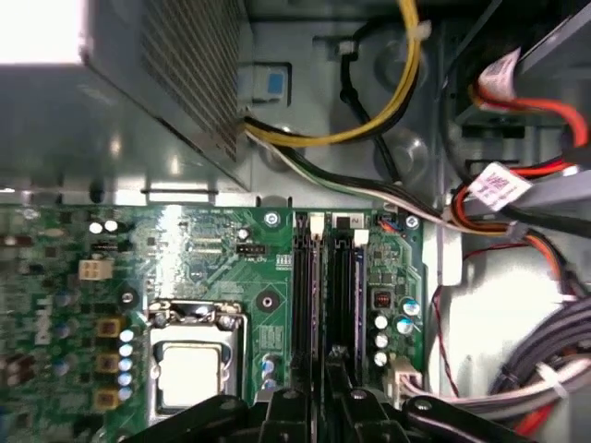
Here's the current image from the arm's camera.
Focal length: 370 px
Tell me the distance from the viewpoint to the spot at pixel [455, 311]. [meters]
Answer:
0.199m
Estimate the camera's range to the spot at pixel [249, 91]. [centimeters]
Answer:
19.5cm
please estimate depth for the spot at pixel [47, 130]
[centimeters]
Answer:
9.0cm
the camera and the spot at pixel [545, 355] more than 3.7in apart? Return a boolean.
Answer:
True
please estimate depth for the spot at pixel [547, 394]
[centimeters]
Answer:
12.9cm
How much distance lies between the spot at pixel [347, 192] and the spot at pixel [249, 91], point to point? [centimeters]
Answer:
7.5cm
